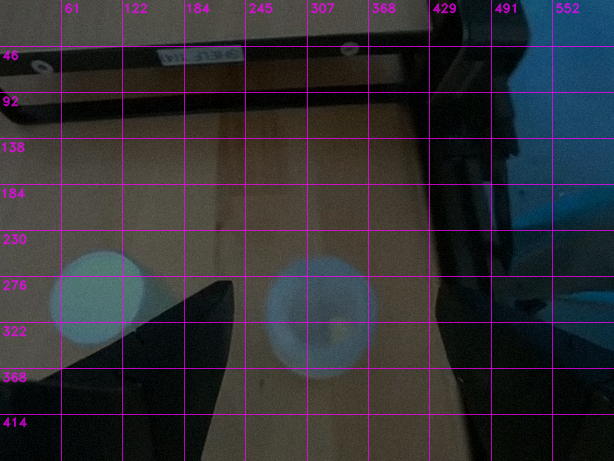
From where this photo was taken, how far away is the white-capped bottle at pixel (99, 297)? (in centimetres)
11.2 centimetres or so.
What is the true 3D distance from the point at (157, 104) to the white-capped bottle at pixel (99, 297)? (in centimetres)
My estimate is 13.0 centimetres.
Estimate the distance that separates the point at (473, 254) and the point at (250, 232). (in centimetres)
Best guess: 9.9 centimetres.
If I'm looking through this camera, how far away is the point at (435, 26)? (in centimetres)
It's about 16.9 centimetres away.
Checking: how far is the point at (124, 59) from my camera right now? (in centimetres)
It's about 17.1 centimetres away.
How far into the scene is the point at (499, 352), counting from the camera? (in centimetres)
The depth is 7.8 centimetres.
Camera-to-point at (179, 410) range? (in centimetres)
Roughly 7.3 centimetres.
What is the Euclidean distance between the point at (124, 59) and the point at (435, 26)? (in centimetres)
approx 12.9 centimetres
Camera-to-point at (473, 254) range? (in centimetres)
Somewhere near 18.1 centimetres.
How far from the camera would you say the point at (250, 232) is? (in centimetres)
Estimated at 18.7 centimetres.
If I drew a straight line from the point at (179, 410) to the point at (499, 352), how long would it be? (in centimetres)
Best guess: 6.0 centimetres.
